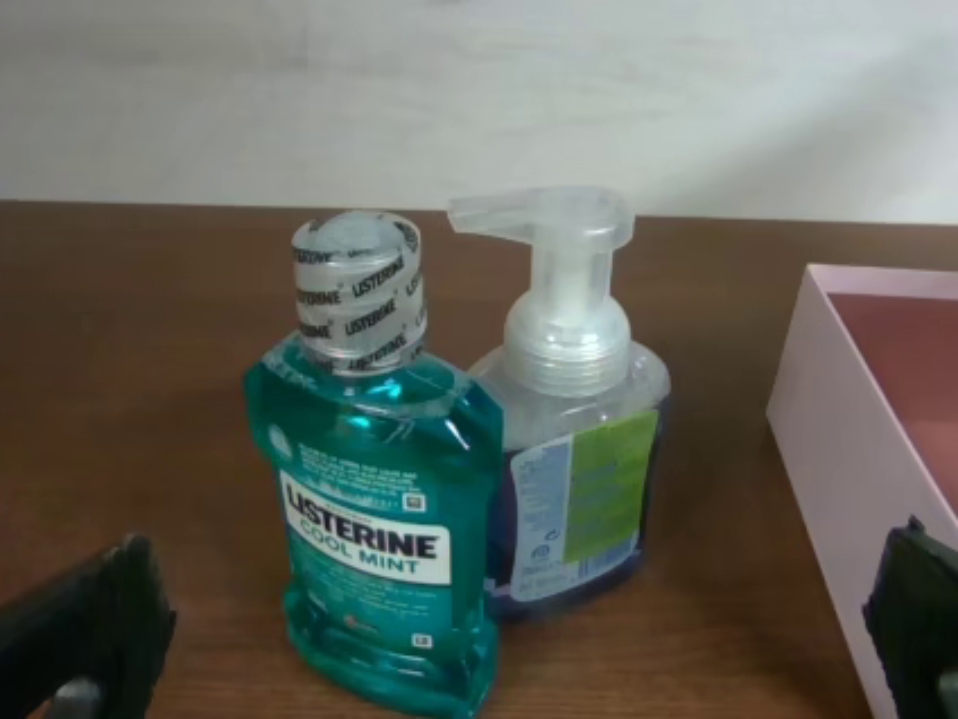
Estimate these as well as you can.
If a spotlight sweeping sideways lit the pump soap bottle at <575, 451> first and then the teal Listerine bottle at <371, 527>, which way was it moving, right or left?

left

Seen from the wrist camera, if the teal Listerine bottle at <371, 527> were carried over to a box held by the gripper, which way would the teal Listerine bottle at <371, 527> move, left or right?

right

